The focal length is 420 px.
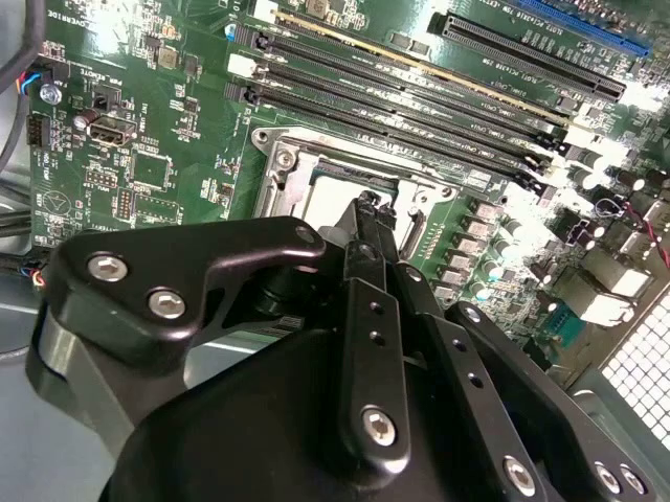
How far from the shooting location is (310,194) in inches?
7.70

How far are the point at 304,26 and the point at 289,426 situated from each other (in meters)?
0.15

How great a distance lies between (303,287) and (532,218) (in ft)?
0.53

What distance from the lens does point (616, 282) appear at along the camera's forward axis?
21.3 cm

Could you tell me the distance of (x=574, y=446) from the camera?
0.273ft

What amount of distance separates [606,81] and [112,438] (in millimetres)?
217

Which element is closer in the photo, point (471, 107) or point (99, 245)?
point (99, 245)

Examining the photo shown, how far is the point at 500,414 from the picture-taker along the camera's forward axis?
78mm

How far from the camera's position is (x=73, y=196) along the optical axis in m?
0.19

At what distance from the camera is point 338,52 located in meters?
0.17

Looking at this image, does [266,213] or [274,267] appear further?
[266,213]

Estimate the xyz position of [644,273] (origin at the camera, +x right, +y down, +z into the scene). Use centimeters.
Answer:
(16.0, 1.3, 21.1)

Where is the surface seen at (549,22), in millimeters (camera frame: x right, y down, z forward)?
(91, -96, 174)

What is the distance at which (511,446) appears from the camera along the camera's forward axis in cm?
7.1

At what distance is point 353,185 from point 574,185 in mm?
117

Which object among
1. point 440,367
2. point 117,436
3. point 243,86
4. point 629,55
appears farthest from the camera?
point 629,55

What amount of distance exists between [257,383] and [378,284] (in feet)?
0.16

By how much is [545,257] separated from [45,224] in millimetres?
264

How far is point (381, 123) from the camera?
187 millimetres

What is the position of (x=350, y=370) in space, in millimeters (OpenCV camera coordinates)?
(3, 21, 73)

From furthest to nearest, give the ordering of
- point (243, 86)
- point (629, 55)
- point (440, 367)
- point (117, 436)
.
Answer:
point (629, 55) > point (243, 86) > point (440, 367) > point (117, 436)

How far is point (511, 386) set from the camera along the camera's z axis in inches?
4.00
